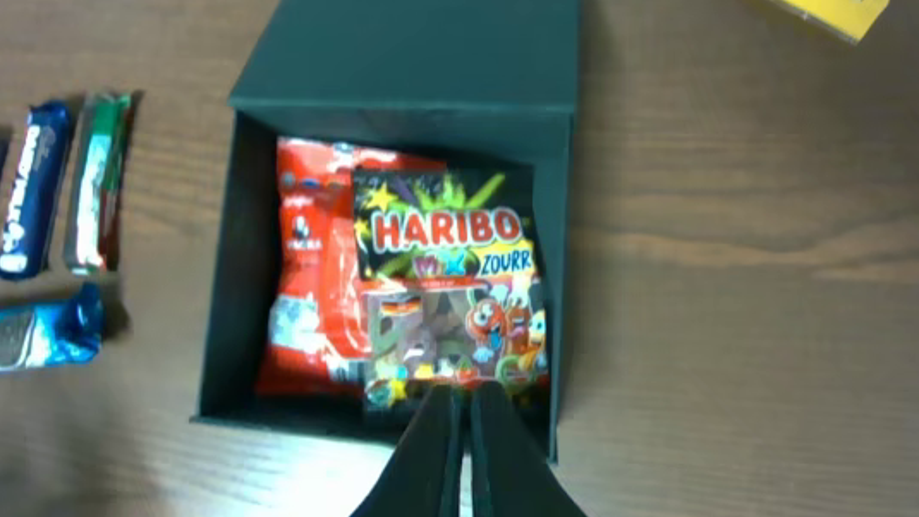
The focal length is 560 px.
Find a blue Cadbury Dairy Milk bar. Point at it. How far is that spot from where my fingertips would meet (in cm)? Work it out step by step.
Where the fingertips would meet: pixel (457, 425), depth: about 9.5 cm
Blue Cadbury Dairy Milk bar: pixel (45, 334), depth: about 36.3 cm
Ahead = object depth - fingertip depth = 36.3 - 9.5 = 26.8 cm
Right of the fingertips: about -27.2 cm
Down from the fingertips: about 4.0 cm
Distance = sqrt(ahead^2 + right^2 + down^2) = sqrt(26.8^2 + (-27.2)^2 + 4.0^2) = 38.4 cm
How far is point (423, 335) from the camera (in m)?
0.32
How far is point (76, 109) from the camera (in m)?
0.44
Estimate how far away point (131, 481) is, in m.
0.39
